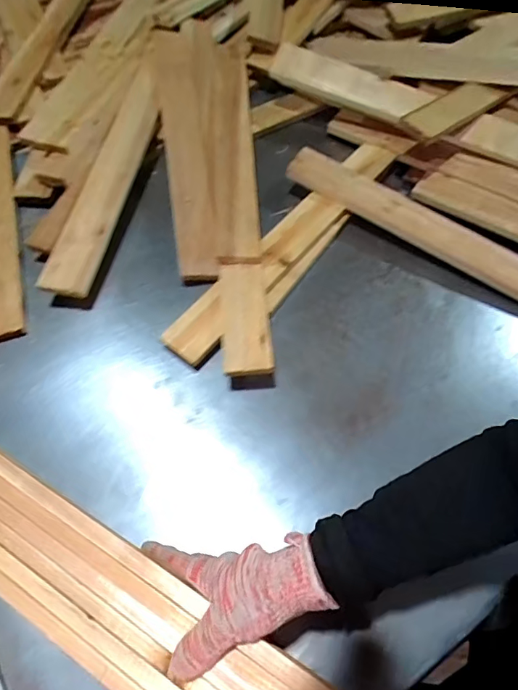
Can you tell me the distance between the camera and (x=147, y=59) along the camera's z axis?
2.562 ft

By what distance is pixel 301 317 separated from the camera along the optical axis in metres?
0.615

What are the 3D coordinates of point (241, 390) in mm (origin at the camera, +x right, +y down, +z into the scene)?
(-22, 57, 561)

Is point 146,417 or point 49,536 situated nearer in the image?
point 49,536

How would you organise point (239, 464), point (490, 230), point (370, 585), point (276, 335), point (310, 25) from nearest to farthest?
point (370, 585) < point (239, 464) < point (276, 335) < point (490, 230) < point (310, 25)

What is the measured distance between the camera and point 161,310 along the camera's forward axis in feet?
2.044

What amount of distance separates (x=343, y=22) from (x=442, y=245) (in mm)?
709

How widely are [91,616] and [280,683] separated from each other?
0.163m

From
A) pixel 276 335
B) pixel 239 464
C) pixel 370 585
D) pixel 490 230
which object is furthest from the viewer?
pixel 490 230

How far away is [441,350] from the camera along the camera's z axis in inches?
23.39

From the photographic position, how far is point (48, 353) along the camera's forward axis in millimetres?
589

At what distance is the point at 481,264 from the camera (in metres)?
0.648

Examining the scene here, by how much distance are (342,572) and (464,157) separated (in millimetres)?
673

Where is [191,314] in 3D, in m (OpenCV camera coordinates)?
(-0.089, -0.041, 0.587)

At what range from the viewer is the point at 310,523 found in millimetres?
498

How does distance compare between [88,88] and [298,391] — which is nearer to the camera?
[298,391]

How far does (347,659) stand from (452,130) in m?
0.682

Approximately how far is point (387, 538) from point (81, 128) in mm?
727

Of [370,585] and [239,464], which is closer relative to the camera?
[370,585]

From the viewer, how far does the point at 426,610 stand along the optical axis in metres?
0.449

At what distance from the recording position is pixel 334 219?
690 millimetres

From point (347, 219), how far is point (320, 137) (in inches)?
8.78

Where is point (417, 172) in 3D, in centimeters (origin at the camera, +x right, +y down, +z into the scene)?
(26.3, -28.6, 73.9)
